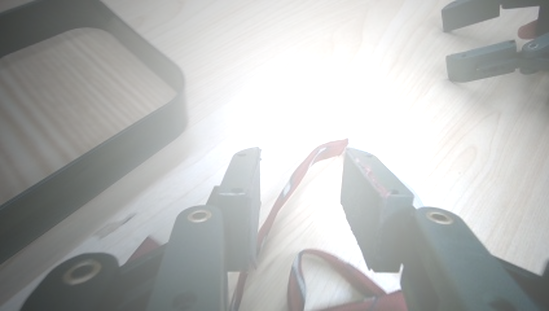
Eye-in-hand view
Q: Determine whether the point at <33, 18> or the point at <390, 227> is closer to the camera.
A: the point at <390, 227>
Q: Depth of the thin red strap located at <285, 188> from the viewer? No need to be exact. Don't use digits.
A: fourteen centimetres
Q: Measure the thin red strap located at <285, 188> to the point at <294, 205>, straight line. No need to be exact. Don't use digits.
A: two centimetres
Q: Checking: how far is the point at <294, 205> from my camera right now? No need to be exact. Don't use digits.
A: fifteen centimetres
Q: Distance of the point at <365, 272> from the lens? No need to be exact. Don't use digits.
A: fourteen centimetres
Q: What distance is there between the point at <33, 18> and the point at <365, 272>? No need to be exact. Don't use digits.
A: twenty-two centimetres
